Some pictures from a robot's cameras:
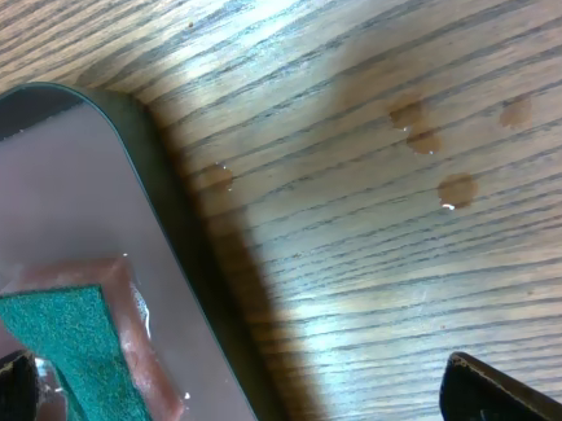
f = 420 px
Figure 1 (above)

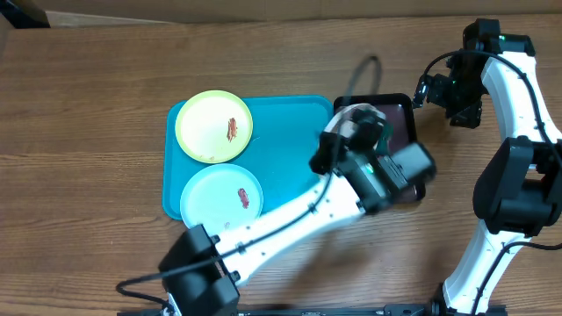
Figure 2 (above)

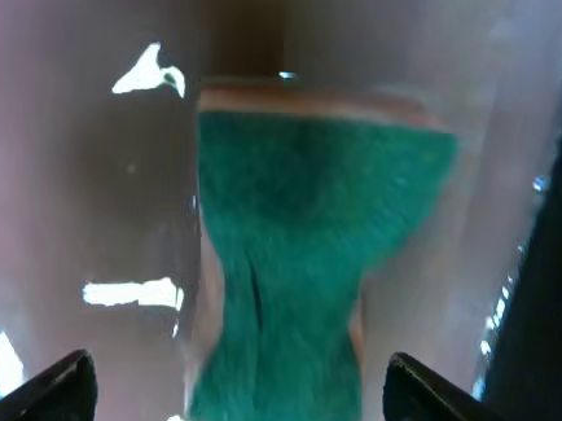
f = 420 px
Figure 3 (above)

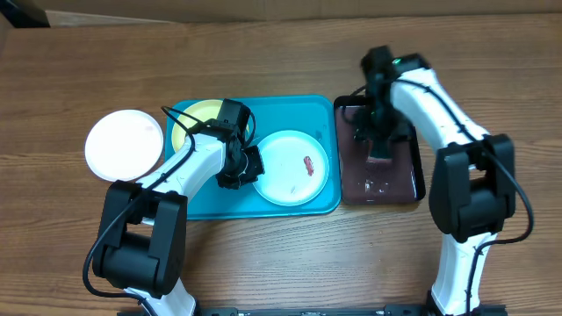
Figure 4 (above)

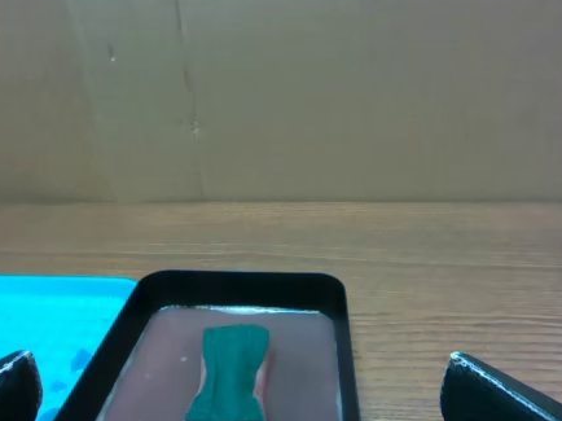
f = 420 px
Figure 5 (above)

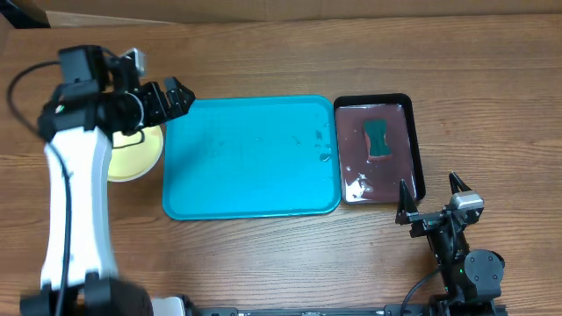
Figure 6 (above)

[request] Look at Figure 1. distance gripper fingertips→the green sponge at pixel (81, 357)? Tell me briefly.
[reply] 112 millimeters.
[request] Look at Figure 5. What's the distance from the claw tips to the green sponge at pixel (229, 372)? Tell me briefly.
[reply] It measures 218 millimeters.
